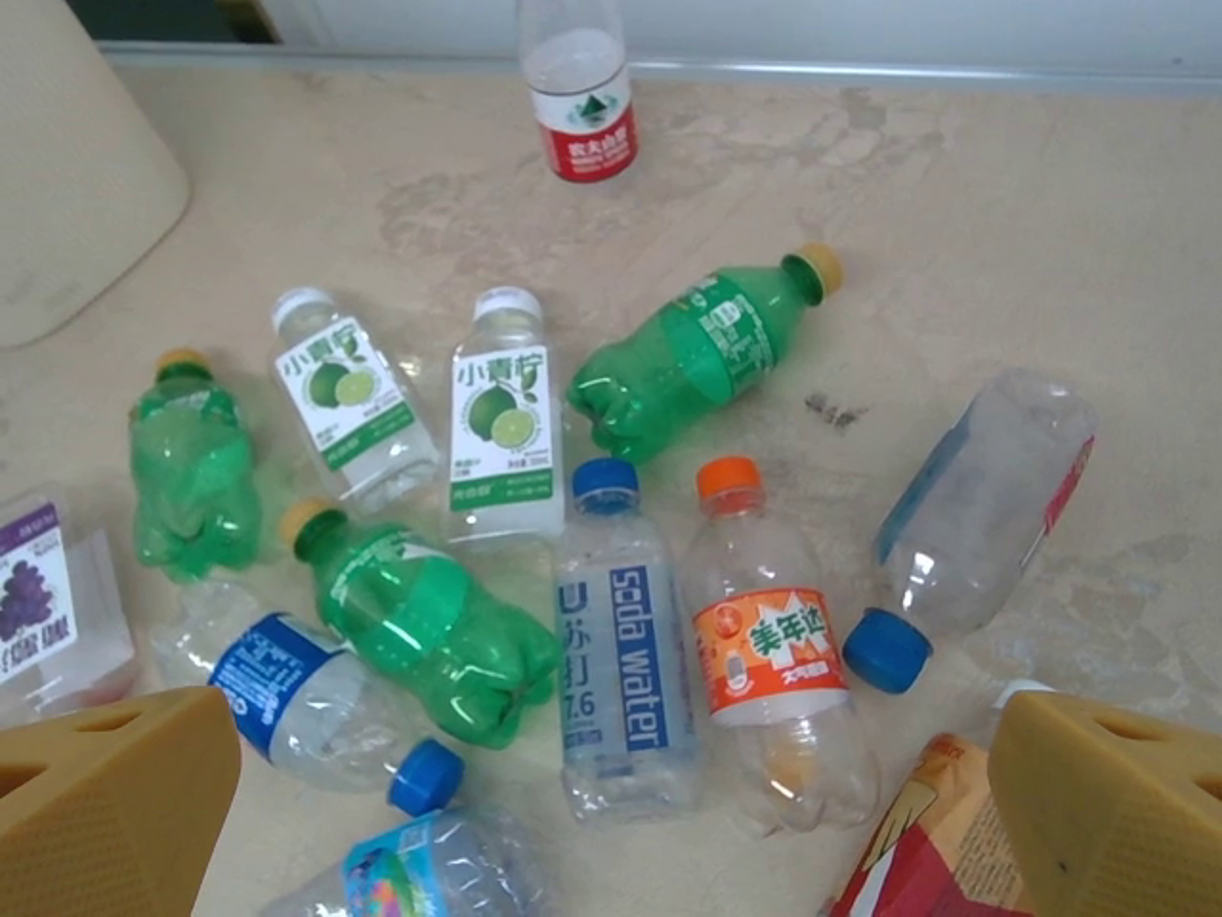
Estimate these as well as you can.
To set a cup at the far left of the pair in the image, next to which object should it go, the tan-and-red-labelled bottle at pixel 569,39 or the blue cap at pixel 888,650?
the tan-and-red-labelled bottle
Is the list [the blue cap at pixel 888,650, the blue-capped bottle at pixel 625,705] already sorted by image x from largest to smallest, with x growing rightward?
yes
